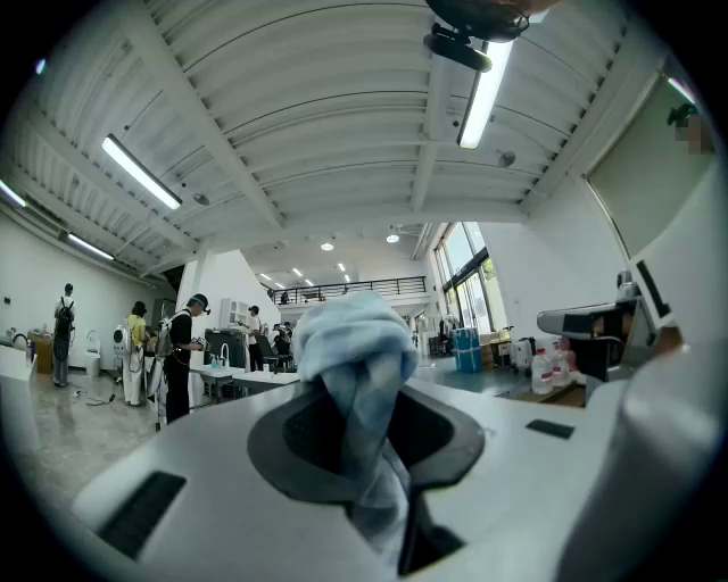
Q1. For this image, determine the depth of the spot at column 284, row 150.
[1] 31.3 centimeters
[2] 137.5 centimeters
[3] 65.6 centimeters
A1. [2]

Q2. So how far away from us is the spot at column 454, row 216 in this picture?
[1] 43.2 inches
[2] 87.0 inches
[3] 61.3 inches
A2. [2]

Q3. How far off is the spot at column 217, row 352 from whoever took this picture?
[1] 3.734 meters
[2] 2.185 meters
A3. [2]

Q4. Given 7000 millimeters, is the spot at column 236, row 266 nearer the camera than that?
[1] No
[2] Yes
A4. [2]

